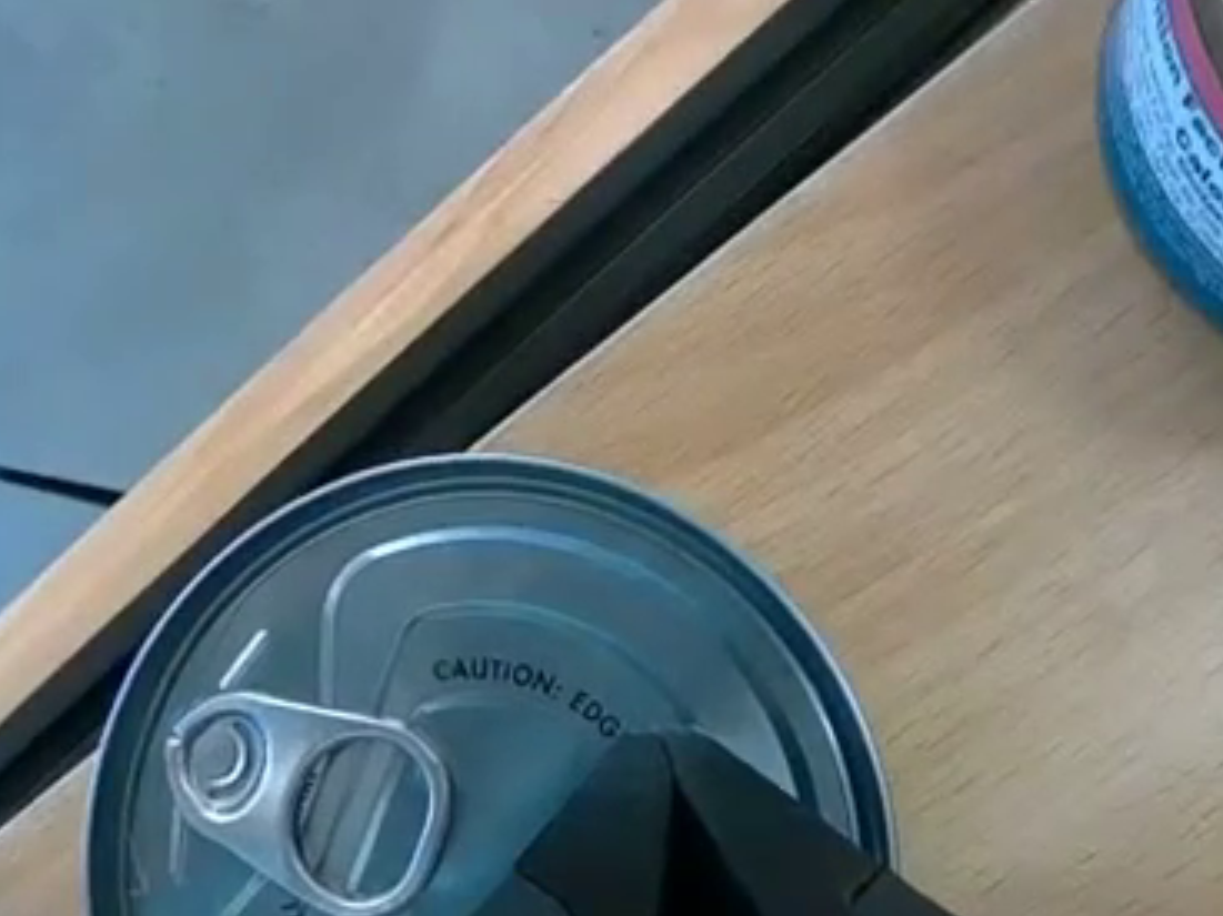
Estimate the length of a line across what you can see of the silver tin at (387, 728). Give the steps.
True size ≈ 8.4 cm
Endpoints: (91, 809), (802, 617)
Apparent size = √((802 − 91)² + (809 − 617)²) = 736 px
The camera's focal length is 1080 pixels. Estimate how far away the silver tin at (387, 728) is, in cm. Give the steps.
Distance = focal length × true size ÷ apparent size = 1080 × 8.4 ÷ 736 = 12.3 cm
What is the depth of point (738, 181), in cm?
15.0
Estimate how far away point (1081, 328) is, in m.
0.13
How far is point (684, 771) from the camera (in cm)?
9.5
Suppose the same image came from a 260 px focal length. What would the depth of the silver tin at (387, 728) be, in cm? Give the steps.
Distance = focal length × true size ÷ apparent size = 260 × 8.4 ÷ 736 = 3.0 cm
